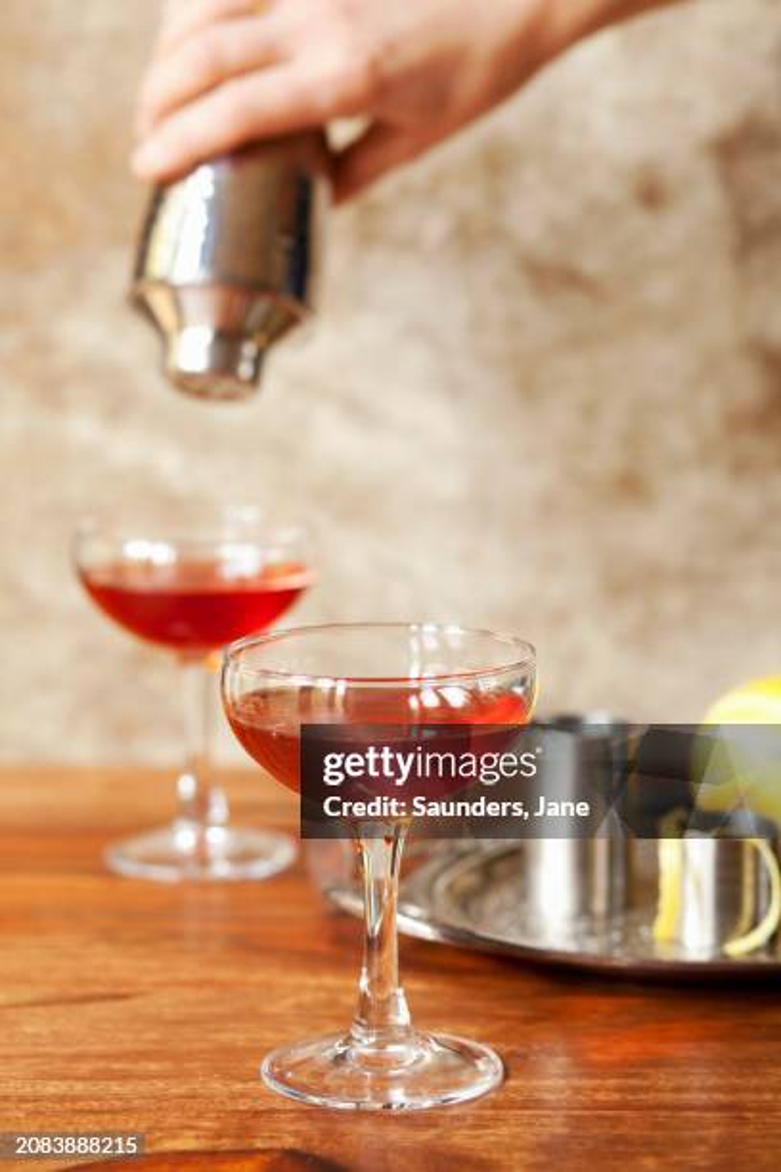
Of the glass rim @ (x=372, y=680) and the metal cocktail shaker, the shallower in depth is the glass rim.
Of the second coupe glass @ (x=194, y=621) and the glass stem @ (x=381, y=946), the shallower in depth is the glass stem.
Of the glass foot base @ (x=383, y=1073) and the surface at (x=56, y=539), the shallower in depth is the glass foot base @ (x=383, y=1073).
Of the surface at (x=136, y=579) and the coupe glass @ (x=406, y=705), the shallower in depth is the coupe glass @ (x=406, y=705).
